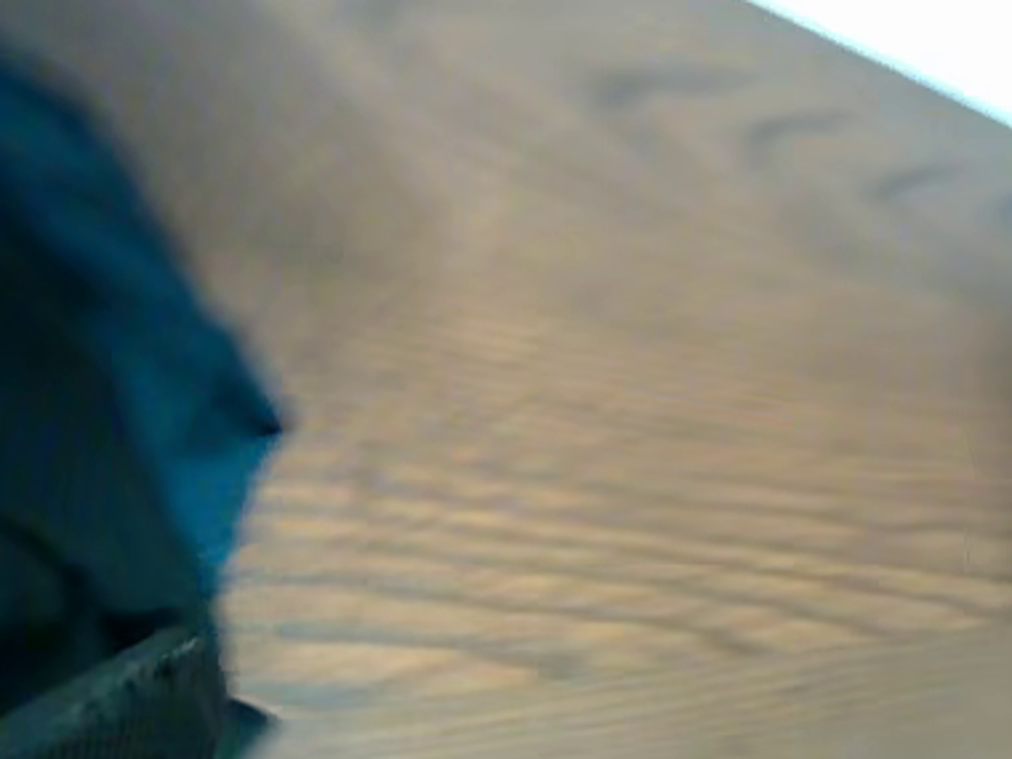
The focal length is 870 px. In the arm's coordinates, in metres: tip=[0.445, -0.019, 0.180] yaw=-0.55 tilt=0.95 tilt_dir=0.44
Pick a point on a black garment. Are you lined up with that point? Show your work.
Black garment: at (27, 427)
Where the gripper would land, going straight down: (200, 634)
Gap right in the picture ~ -0.055 m
Gap up in the picture ~ 0.039 m
Picture right, in the arm's axes = (cos(yaw), sin(yaw)) = (cos(-0.55), sin(-0.55)) = (0.853, -0.523)
Picture up, in the arm's axes = (-sin(yaw), cos(yaw)) = (0.523, 0.853)
Move = gap right * picture right + gap up * picture up = -0.055 * (0.853, -0.523) + 0.039 * (0.523, 0.853) = (-0.027, 0.062) m
Target = tip + move = (0.445, -0.019) + (-0.027, 0.062) = (0.418, 0.043) m
Length of the move = sqrt((-0.027)**2 + 0.062**2) = 0.068 m
Lined up (within 0.02 m)? 0.068 >= 0.02, so no
